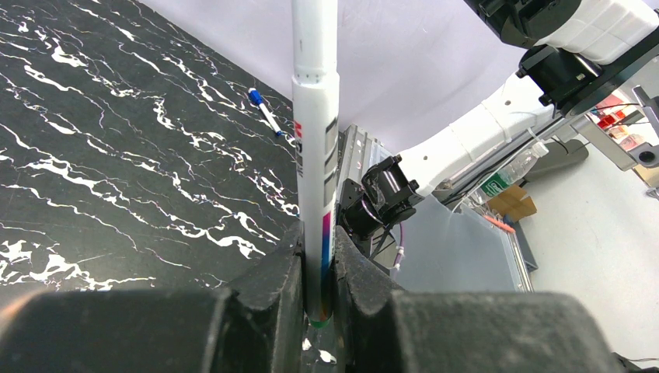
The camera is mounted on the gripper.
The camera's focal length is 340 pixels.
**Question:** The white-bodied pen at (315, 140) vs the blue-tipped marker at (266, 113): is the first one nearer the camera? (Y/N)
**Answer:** Y.

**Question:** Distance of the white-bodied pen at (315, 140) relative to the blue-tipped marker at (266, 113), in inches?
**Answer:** ~22.6 inches.

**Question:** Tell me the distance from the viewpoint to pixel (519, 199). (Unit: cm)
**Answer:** ~248.7 centimetres.

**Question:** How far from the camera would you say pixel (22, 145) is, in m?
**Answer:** ~0.358 metres.

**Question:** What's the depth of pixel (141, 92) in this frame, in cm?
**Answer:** ~49.3 centimetres.

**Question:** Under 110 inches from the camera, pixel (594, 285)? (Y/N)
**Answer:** Y.

